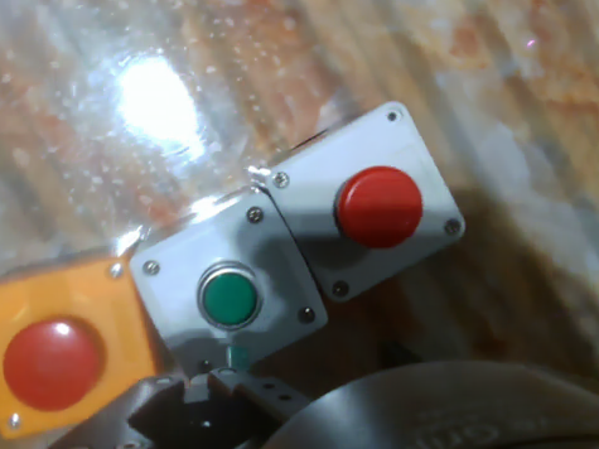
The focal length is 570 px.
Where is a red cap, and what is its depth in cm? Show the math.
Location: (378, 208)
Opposite edges: (362, 244), (398, 171)
Span in pixels = √((398 − 362)² + (244 − 171)²) = 81 px
Actual span ≈ 3.4 cm
Depth = focal length × actual span ÷ span in pixels = 570 × 3.4 ÷ 81 = 23.9 cm
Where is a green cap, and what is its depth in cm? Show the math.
Location: (230, 291)
Opposite edges: (203, 298), (256, 298)
Span in pixels = 256 − 203 = 53 px
Actual span ≈ 2.3 cm
Depth = focal length × actual span ÷ span in pixels = 570 × 2.3 ÷ 53 = 24.7 cm
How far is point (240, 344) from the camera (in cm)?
26.0
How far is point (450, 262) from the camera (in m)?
0.338
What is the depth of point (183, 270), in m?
0.259
